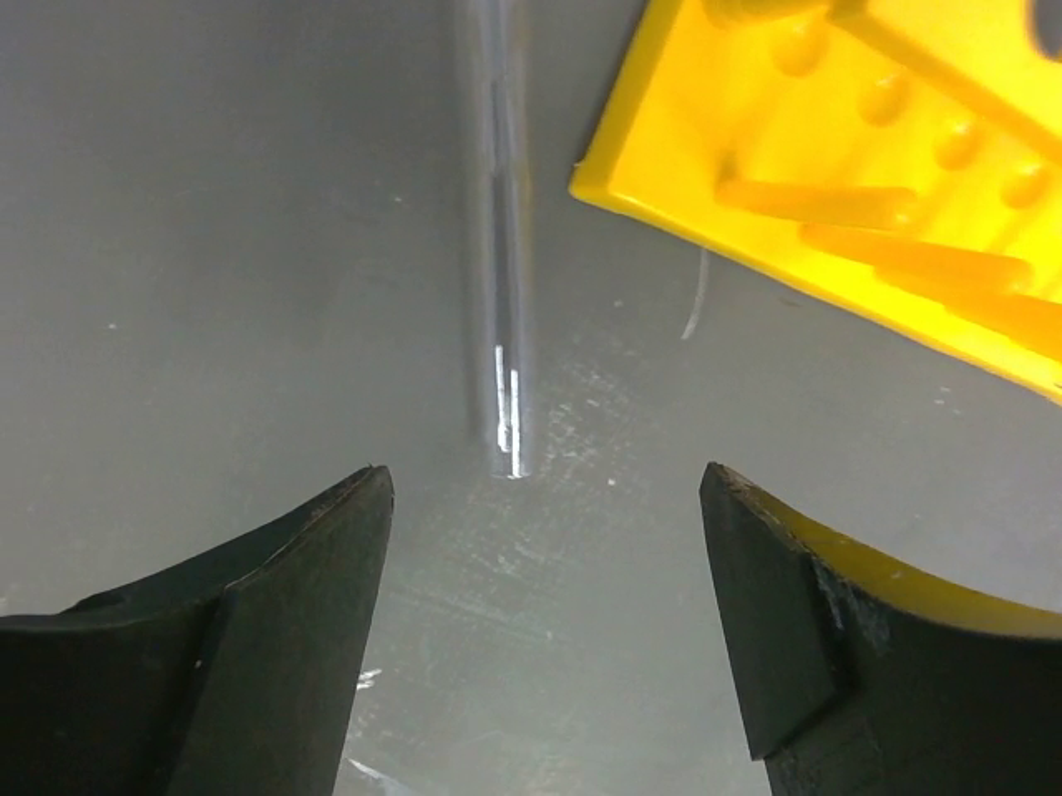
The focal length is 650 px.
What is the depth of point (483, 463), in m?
0.21
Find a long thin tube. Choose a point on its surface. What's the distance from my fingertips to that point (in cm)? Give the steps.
Where the fingertips would meet: pixel (543, 482), depth ≈ 14.9 cm
Long thin tube: pixel (492, 29), depth ≈ 16.3 cm
Ahead = object depth - fingertip depth = 16.3 - 14.9 = 1.4 cm
Right of the fingertips ≈ -1.3 cm
Down from the fingertips ≈ -11.3 cm
Total distance = √(ahead² + right² + down²) = √(1.4² + (-1.3)² + (-11.3)²) = 11.5 cm
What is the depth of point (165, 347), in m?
0.17
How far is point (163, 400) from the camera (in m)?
0.18
